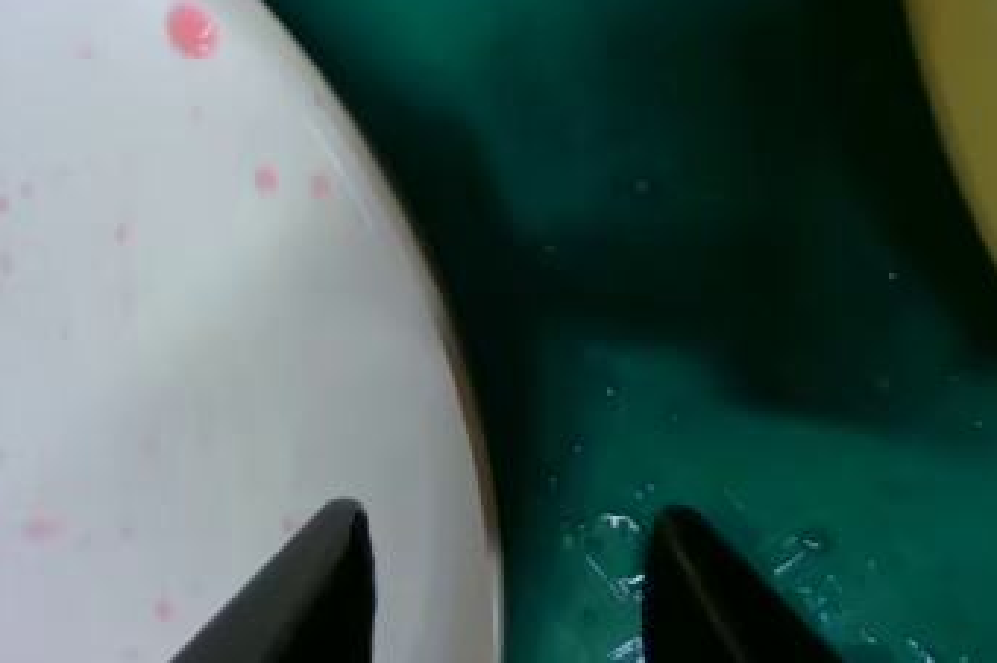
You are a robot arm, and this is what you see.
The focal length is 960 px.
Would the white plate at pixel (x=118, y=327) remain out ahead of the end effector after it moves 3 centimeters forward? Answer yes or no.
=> Yes.
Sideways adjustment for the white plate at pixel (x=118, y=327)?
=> Left: 5.5 centimeters.
